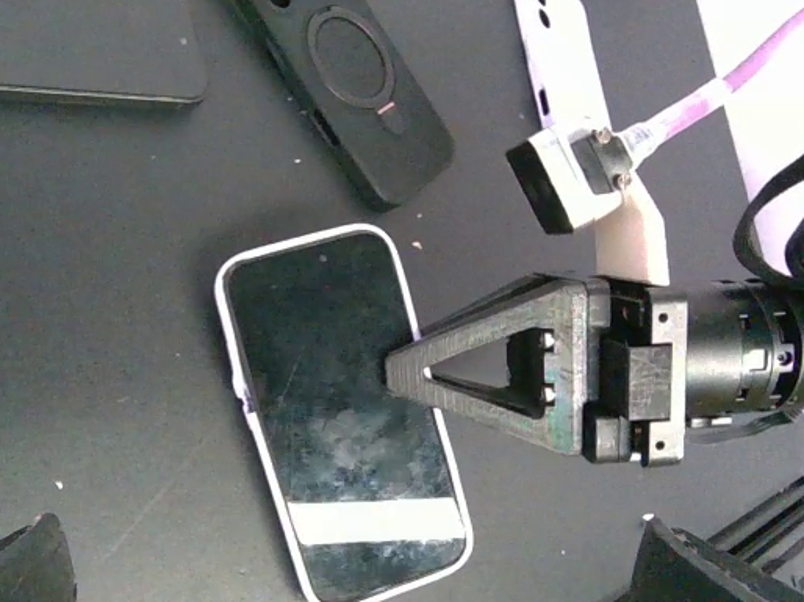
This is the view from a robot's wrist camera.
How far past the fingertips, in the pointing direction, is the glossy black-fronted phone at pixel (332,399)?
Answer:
5.8 in.
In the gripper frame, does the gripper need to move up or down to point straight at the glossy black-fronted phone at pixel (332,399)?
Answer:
Down.
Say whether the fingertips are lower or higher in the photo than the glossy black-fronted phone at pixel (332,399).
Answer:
Lower.
